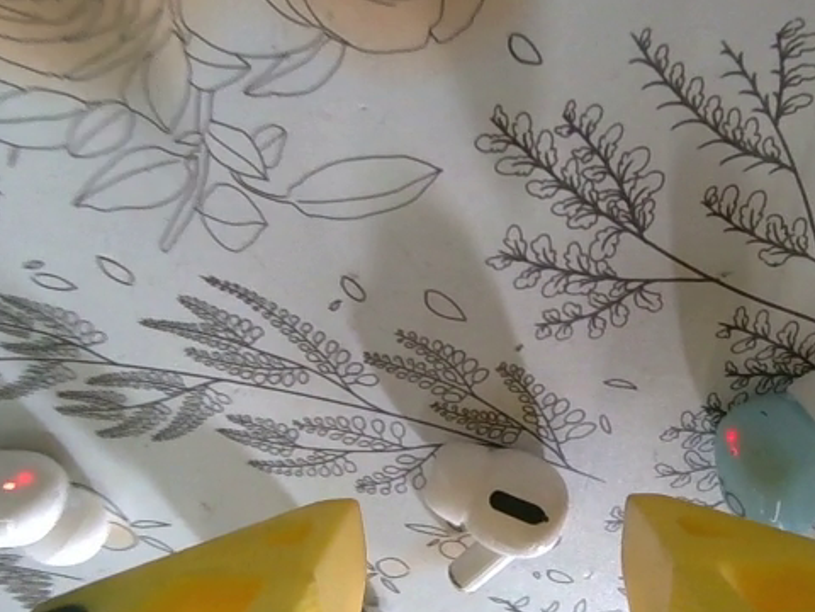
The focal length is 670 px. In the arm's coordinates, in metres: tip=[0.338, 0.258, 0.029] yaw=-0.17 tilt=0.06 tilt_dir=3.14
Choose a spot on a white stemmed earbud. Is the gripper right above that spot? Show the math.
White stemmed earbud: at (503, 495)
Where the gripper would land: (497, 500)
Gap right in the picture ~ 0.001 m
Gap up in the picture ~ 0.000 m
Picture right, in the arm's axes = (cos(yaw), sin(yaw)) = (cos(-0.17), sin(-0.17)) = (0.986, -0.169)
Picture up, in the arm's axes = (-sin(yaw), cos(yaw)) = (0.169, 0.986)
Move = gap right * picture right + gap up * picture up = 0.001 * (0.986, -0.169) + 0.000 * (0.169, 0.986) = (0.001, 0.000) m
Goal = tip + move = (0.338, 0.258) + (0.001, 0.000) = (0.339, 0.258) m
Length of the move = sqrt(0.001**2 + 0.000**2) = 0.001 m
Lined up (within 0.02 m)? 0.001 < 0.02, so yes
